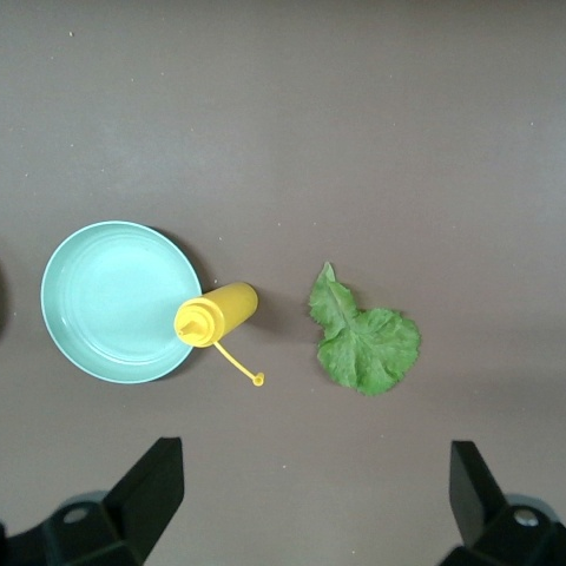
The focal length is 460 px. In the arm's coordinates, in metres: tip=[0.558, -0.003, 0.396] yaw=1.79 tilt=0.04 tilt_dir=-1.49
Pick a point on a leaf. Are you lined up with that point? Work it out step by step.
Leaf: pixel (367, 350)
Where the gripper would land: (352, 299)
Gap right in the picture ≈ 0.018 m
Gap up in the picture ≈ -0.063 m
Picture right, in the arm's axes = (cos(yaw), sin(yaw)) = (cos(1.79), sin(1.79)) = (-0.217, 0.976)
Picture up, in the arm's axes = (-sin(yaw), cos(yaw)) = (-0.976, -0.217)
Move = gap right · picture right + gap up · picture up = 0.018 · (-0.217, 0.976) + (-0.063) · (-0.976, -0.217) = (0.058, 0.031) m
New position = tip + move = (0.558, -0.003) + (0.058, 0.031) = (0.616, 0.028) m
Length of the move = √(0.058² + 0.031²) = 0.066 m
Lined up (within 0.02 m)? 0.066 ≥ 0.02, so no
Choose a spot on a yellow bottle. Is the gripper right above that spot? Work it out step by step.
Yellow bottle: pixel (208, 317)
Where the gripper would land: (352, 299)
Gap right in the picture ≈ -0.127 m
Gap up in the picture ≈ 0.004 m
Picture right, in the arm's axes = (cos(yaw), sin(yaw)) = (cos(1.79), sin(1.79)) = (-0.217, 0.976)
Picture up, in the arm's axes = (-sin(yaw), cos(yaw)) = (-0.976, -0.217)
Move = gap right · picture right + gap up · picture up = -0.127 · (-0.217, 0.976) + 0.004 · (-0.976, -0.217) = (0.024, -0.125) m
New position = tip + move = (0.558, -0.003) + (0.024, -0.125) = (0.582, -0.128) m
Length of the move = √(0.024² + (-0.125)²) = 0.127 m
Lined up (within 0.02 m)? 0.127 ≥ 0.02, so no
